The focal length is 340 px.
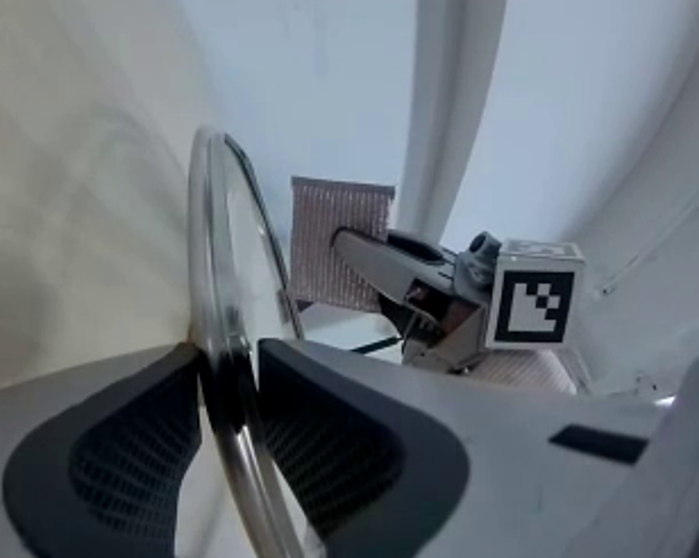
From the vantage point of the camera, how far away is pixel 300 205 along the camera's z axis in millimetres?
297

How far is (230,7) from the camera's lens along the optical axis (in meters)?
0.55

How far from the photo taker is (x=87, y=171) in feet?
0.45

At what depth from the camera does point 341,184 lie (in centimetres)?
29.1

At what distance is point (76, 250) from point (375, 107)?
1.02m

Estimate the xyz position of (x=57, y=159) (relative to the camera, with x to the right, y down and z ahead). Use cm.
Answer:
(-13.1, -4.7, 11.1)

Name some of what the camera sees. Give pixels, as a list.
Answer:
- round clear glass pot lid (234, 277)

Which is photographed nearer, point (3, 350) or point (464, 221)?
point (3, 350)

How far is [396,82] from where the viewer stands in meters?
0.92

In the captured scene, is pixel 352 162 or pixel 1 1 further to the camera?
pixel 352 162

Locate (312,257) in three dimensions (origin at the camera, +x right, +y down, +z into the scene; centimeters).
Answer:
(-3.3, -1.9, 31.8)

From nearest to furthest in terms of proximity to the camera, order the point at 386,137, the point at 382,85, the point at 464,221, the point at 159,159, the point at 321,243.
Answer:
1. the point at 159,159
2. the point at 321,243
3. the point at 382,85
4. the point at 386,137
5. the point at 464,221

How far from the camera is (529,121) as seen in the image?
3.561 ft

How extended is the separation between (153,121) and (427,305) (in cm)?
28.4

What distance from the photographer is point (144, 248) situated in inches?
7.54

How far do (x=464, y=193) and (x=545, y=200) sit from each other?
69.9 centimetres

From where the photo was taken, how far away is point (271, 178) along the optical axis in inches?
43.21

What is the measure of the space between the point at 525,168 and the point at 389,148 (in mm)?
600
